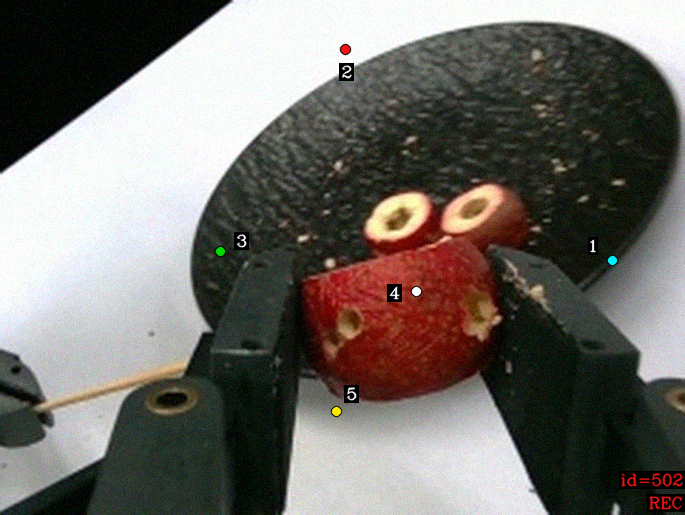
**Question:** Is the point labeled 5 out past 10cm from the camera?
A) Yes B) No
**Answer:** A

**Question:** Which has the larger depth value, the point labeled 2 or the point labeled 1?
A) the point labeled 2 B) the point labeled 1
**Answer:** A

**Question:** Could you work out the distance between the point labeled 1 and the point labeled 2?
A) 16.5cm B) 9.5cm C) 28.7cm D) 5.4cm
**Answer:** C

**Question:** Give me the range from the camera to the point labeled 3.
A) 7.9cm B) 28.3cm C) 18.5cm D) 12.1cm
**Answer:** B

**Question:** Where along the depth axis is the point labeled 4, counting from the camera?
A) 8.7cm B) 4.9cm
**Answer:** A

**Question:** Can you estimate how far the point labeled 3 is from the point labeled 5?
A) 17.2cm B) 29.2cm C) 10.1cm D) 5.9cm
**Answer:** C

